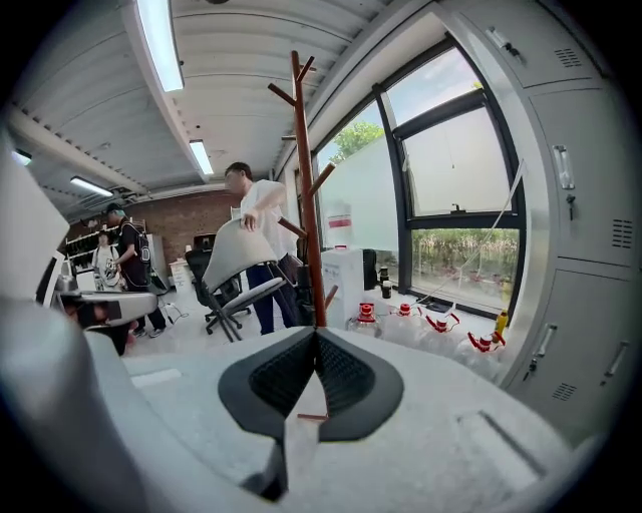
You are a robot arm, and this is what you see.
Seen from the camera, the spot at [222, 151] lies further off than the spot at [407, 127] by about 4.6 feet.
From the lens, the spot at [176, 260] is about 10.5 feet away.
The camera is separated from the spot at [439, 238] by 3.5 feet.
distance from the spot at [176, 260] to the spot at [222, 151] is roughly 9.9 feet
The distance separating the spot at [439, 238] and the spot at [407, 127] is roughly 3.3 feet.
